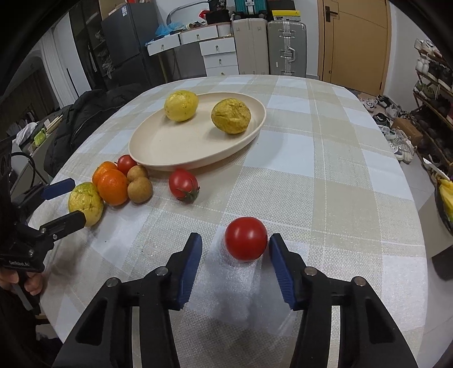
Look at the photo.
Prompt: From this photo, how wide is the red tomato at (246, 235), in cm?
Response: 2.8 cm.

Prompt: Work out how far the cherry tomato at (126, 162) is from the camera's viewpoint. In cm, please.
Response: 18.1 cm.

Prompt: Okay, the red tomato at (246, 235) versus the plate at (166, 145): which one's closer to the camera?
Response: The red tomato.

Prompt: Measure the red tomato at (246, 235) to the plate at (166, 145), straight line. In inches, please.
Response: 7.3 in.

